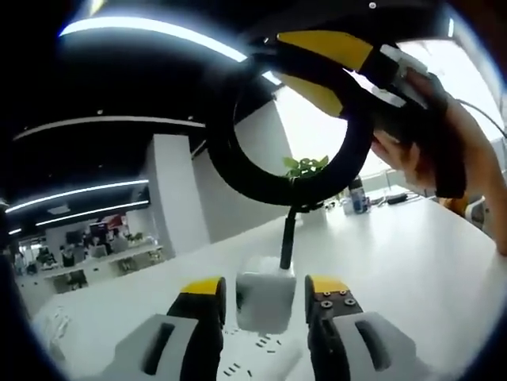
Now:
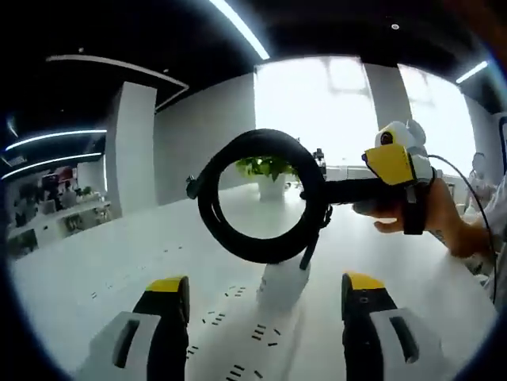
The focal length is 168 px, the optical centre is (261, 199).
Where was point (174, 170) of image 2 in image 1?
[222, 209]
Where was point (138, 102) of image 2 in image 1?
[172, 151]
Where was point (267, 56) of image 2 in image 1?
[278, 81]
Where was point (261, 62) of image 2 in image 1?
[276, 88]
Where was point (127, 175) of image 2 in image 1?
[176, 219]
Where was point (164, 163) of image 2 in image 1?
[211, 205]
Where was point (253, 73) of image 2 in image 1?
[274, 101]
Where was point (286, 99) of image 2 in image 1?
[312, 119]
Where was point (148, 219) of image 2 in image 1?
[191, 261]
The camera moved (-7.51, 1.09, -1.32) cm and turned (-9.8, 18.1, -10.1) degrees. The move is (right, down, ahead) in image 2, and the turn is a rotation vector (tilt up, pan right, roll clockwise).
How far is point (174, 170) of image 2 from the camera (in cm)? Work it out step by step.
Match in image 1: (222, 209)
Lens distortion: too large to triangulate
Depth by eye ~ 305.1 cm
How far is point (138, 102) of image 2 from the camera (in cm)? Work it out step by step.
Match in image 1: (172, 151)
Lens distortion: too large to triangulate
Depth by eye ~ 202.4 cm
